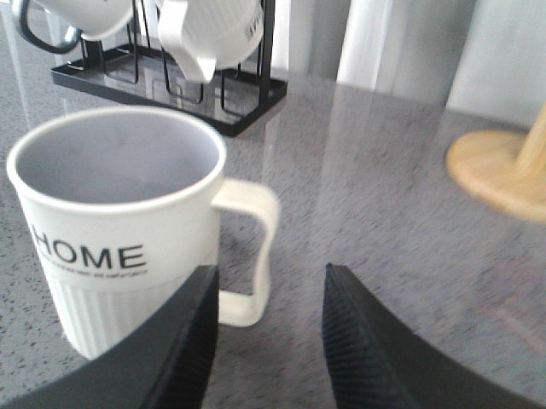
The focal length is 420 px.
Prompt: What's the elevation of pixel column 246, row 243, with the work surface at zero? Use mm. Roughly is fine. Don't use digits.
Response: Zero millimetres.

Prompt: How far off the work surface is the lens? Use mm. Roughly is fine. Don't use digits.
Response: One hundred eighty-eight millimetres.

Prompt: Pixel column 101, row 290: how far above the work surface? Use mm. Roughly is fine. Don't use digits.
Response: Fifty-six millimetres.

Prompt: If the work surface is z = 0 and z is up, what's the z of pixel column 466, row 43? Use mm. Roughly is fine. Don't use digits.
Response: Seventy millimetres.

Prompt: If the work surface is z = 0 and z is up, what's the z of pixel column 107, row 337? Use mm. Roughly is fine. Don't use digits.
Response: Twenty-six millimetres.

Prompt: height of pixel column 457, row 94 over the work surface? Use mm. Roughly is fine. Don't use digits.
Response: Fifteen millimetres.

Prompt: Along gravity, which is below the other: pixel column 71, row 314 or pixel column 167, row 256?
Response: Pixel column 71, row 314.

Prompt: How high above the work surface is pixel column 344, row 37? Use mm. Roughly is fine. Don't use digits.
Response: Fifty millimetres.

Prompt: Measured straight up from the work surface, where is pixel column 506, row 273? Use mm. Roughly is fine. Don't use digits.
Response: Zero millimetres.

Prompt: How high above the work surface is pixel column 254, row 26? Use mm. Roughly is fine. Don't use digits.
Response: Ninety-one millimetres.

